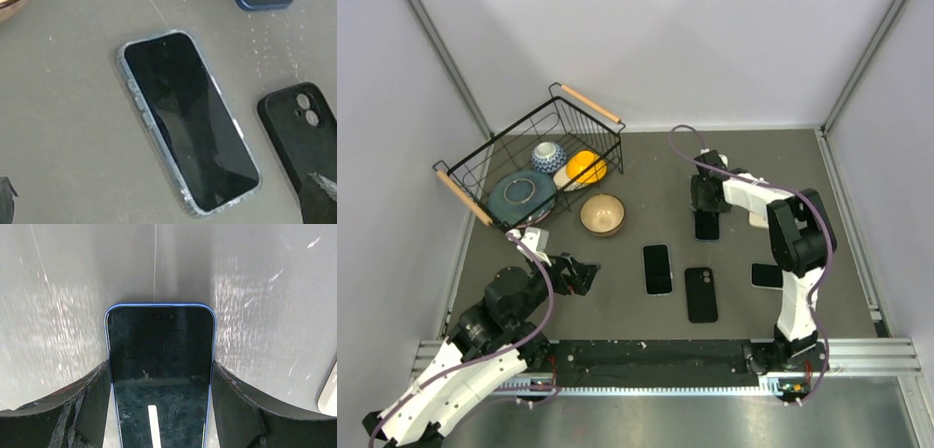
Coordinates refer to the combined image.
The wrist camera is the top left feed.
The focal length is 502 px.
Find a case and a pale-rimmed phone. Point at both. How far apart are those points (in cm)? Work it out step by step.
Case: pixel (314, 140), depth ≈ 45.4 cm
Pale-rimmed phone: pixel (190, 122), depth ≈ 39.9 cm
Difference across the image ≈ 11.8 cm
Depth difference = 45.4 - 39.9 = 5.5 cm
Total distance = √(difference across the image² + depth difference²) = √(11.8² + 5.5²) = 13.0 cm
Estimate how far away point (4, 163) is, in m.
0.335
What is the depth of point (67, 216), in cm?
34.0
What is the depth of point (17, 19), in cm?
37.7
